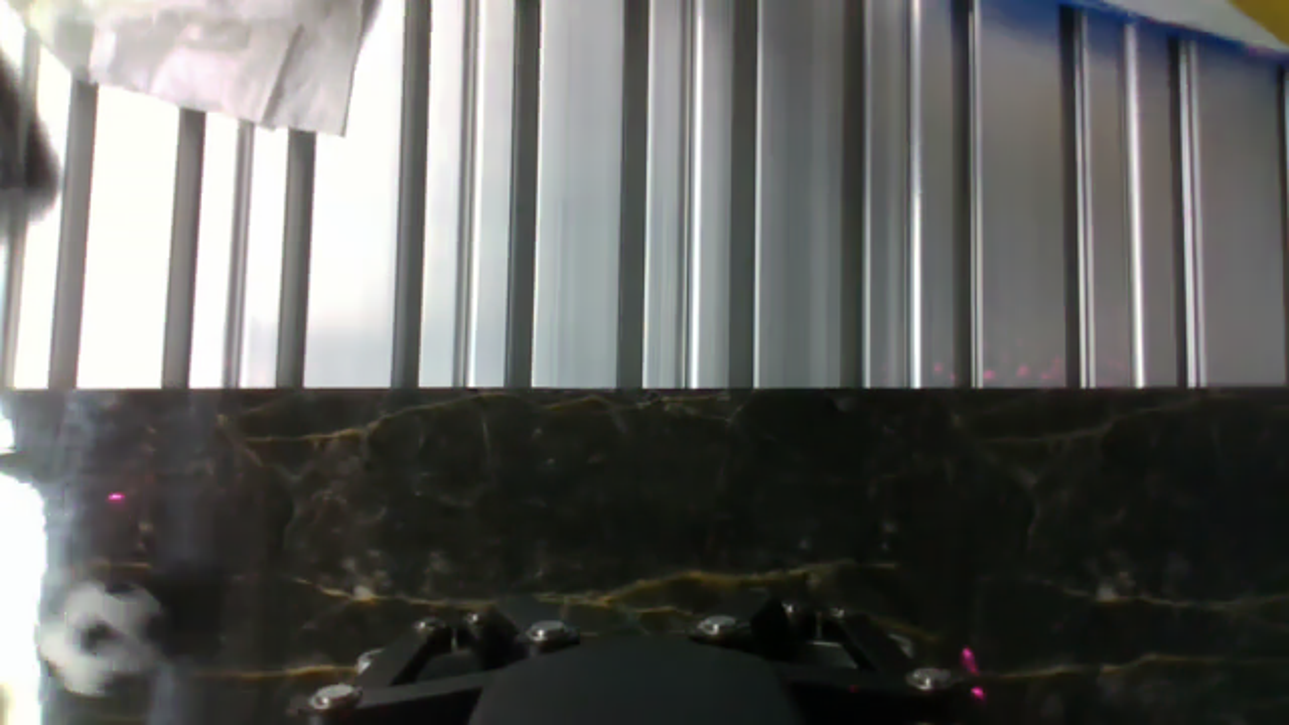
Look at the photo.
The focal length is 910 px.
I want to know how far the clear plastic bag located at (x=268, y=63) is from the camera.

32.6cm, roughly.

